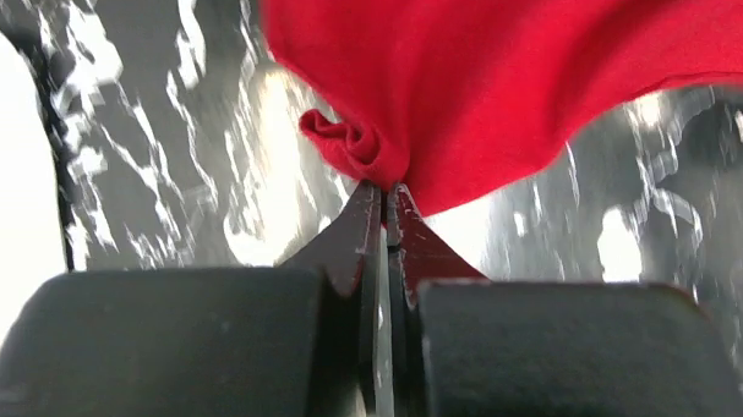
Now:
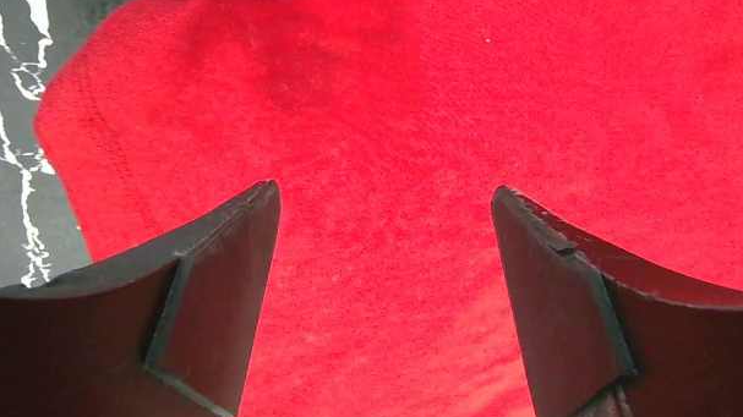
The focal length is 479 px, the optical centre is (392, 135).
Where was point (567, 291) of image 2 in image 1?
on the gripper
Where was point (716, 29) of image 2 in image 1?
out of view
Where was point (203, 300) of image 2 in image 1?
on the gripper
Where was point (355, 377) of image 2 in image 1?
hidden
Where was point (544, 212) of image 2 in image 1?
on the gripper
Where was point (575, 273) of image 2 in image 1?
on the gripper
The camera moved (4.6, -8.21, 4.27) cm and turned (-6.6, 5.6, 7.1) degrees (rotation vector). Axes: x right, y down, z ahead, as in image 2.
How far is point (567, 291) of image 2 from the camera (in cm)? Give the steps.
In image 1: it moves with the camera, so can't triangulate
Depth ≈ 8.9 cm
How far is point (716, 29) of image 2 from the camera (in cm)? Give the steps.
In image 1: out of view, so can't triangulate
Depth ≈ 21.8 cm
